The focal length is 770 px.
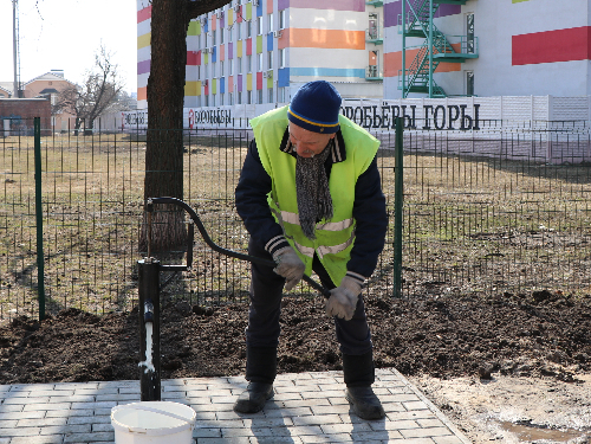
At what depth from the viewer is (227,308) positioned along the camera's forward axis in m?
7.24

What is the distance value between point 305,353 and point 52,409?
1.95 meters

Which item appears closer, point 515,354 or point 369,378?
point 369,378

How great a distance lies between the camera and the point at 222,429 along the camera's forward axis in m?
4.34

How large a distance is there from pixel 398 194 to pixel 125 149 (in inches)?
180

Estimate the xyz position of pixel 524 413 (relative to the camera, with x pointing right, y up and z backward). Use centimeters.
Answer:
(146, -122, -490)

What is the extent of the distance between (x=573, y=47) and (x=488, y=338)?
23.8m

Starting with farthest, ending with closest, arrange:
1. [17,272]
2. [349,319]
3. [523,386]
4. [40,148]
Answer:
[17,272]
[40,148]
[523,386]
[349,319]

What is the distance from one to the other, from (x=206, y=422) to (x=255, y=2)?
159 ft

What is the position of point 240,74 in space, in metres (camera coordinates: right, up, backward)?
(-3.85, 10.37, -53.62)

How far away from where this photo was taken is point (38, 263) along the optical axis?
278 inches

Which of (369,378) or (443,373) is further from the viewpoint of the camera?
(443,373)

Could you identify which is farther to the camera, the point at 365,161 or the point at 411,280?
the point at 411,280

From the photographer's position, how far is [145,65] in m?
67.9

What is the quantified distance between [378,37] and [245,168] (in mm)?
45900

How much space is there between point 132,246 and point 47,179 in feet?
5.74

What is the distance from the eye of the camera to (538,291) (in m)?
7.52

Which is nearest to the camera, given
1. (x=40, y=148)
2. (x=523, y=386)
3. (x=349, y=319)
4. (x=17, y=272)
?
(x=349, y=319)

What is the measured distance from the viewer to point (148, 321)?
3859 mm

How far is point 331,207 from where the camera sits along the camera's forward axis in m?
4.16

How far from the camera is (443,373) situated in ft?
18.4

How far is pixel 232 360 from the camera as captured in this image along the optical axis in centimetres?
571

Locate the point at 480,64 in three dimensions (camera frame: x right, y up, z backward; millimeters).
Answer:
(7781, 6612, -31866)
